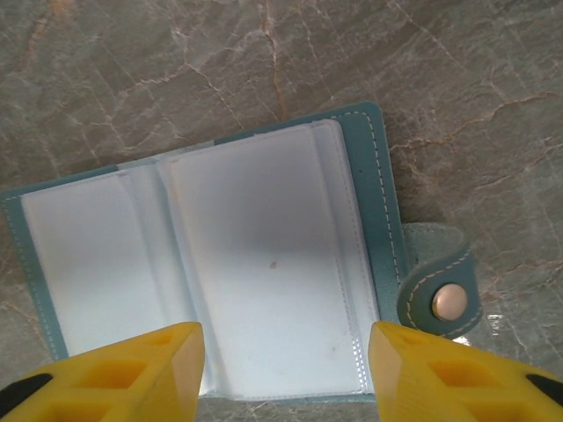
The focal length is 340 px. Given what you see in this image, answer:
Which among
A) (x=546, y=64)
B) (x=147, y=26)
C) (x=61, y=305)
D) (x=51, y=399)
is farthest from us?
(x=61, y=305)

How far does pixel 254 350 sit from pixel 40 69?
0.143 metres

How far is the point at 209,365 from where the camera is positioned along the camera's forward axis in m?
0.134

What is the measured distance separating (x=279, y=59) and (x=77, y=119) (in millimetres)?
88

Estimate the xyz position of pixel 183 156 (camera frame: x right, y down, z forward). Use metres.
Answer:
(-0.036, -0.018, 0.120)

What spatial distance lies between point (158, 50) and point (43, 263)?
4.00 inches

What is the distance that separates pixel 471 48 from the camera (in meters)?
0.103

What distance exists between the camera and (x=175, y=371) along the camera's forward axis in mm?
72

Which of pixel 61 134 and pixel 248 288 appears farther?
pixel 61 134

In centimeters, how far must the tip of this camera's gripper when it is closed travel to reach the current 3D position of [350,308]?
3.4

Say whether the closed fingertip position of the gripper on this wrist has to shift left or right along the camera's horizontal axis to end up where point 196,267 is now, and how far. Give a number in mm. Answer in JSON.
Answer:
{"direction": "left", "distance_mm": 33}

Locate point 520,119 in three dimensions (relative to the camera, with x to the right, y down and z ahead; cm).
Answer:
(7.1, -2.7, 10.3)

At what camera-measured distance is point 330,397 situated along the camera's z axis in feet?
0.409

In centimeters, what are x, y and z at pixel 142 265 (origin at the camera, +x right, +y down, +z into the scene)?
(-5.6, 2.3, 13.4)

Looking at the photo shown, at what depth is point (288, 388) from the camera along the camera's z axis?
0.127 meters

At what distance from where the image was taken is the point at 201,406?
0.151 meters

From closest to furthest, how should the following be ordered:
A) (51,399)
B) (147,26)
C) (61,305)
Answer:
1. (51,399)
2. (147,26)
3. (61,305)

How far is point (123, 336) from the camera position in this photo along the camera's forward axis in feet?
0.468

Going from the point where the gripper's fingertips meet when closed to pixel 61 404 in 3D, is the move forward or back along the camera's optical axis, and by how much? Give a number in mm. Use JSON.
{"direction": "back", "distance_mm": 36}

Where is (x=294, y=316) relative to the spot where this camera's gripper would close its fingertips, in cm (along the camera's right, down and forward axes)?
(0.3, 0.3, 2.9)

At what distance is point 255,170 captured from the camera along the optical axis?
116 millimetres

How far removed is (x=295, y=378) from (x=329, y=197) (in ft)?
0.224

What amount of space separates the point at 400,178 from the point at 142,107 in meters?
0.100

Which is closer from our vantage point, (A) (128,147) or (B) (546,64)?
(B) (546,64)

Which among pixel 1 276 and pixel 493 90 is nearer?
pixel 493 90

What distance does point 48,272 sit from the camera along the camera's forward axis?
146 millimetres

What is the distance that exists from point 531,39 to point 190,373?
13.1 centimetres
